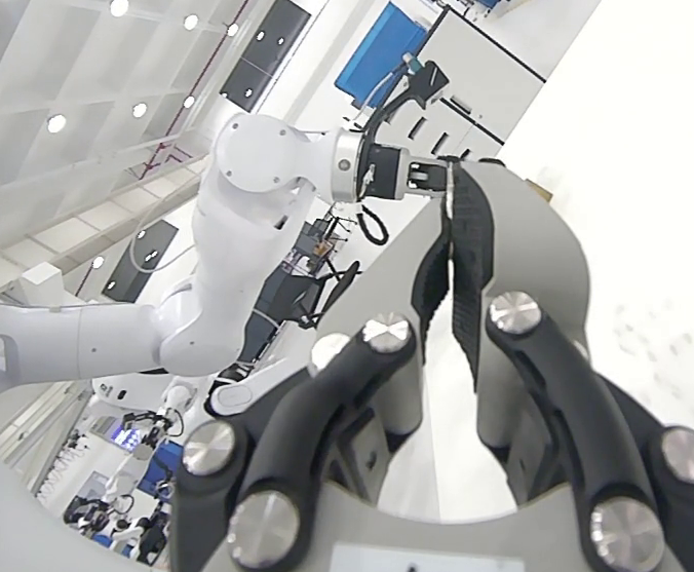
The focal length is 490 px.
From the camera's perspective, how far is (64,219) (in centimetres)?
594.5

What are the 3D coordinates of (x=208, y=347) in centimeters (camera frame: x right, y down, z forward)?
(-15.5, 6.8, 61.2)

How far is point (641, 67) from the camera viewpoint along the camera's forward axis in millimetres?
417

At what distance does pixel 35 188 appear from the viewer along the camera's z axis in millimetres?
5301

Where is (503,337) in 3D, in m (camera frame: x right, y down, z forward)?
(0.027, 0.009, 0.083)

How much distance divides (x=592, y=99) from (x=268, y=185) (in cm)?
36.5

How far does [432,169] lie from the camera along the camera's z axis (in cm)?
46.4

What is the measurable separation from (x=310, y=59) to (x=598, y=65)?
238.10 inches

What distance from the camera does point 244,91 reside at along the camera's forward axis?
6.249m

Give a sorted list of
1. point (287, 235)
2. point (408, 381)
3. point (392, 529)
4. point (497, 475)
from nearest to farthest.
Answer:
point (392, 529), point (408, 381), point (497, 475), point (287, 235)

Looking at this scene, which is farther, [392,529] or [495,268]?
[495,268]

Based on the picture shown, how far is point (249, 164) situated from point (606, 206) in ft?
1.068

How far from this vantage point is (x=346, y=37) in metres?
5.855

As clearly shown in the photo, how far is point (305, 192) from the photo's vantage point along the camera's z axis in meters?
0.506

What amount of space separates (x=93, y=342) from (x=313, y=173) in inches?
13.46

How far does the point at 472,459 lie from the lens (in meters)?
0.384

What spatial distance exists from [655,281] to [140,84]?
6301 millimetres

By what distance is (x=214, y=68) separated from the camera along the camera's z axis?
242.83 inches

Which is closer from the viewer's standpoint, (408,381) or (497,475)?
(408,381)

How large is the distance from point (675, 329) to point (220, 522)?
0.842ft

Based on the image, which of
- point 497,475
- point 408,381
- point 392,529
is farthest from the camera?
point 497,475

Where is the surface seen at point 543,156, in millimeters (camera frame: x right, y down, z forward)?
(235, -152, 545)
